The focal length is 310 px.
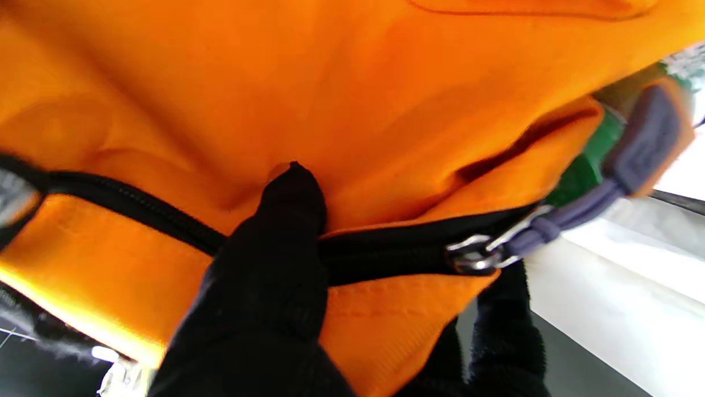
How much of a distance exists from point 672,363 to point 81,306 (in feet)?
2.04

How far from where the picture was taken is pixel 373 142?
4.16 inches

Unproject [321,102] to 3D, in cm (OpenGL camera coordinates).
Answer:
(-1.1, 3.3, -10.9)

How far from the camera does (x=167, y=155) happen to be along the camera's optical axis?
112mm

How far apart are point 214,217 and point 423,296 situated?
75mm

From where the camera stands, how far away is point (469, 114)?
91 mm

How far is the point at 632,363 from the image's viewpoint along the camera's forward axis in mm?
426

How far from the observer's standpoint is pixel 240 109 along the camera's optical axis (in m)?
0.11

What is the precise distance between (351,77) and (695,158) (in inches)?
13.72

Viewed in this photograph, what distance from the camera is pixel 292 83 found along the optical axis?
109mm

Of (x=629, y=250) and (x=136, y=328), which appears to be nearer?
(x=136, y=328)

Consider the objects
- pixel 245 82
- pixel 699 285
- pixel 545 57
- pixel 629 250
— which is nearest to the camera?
pixel 545 57

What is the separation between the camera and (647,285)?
465 millimetres

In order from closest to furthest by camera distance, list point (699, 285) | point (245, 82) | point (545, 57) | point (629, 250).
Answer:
point (545, 57)
point (245, 82)
point (699, 285)
point (629, 250)

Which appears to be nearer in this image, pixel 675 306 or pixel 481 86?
pixel 481 86

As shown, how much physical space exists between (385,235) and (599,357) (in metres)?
0.54

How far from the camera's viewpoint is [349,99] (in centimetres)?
10.6

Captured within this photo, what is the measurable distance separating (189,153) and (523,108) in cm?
10.9

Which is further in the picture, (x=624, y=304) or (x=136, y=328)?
(x=624, y=304)

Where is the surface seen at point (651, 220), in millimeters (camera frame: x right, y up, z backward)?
(465, -34, -492)

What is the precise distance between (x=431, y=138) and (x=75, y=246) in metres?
0.12

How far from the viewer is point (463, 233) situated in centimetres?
8.7

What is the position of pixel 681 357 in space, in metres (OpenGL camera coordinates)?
(0.431, -0.208, -0.404)
